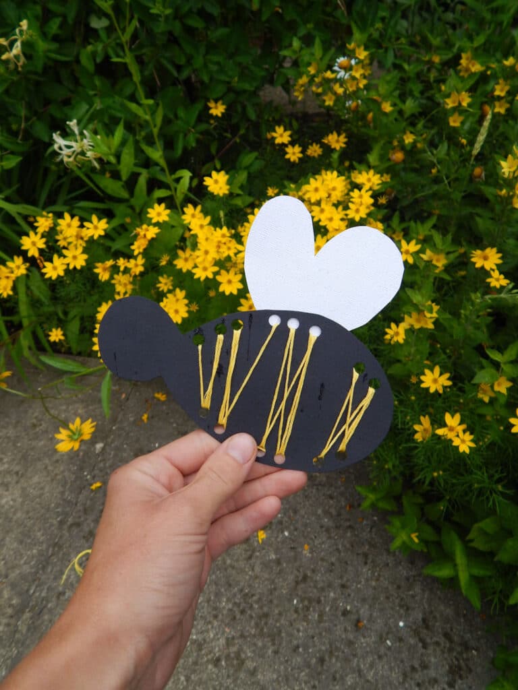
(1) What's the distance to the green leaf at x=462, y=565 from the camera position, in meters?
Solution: 0.421 m
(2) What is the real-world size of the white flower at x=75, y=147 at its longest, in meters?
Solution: 0.045 m
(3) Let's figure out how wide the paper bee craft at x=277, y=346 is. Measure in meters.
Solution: 0.170 m
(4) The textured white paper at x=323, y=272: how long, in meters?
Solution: 0.091 m
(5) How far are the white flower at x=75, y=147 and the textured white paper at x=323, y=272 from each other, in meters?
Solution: 0.261 m
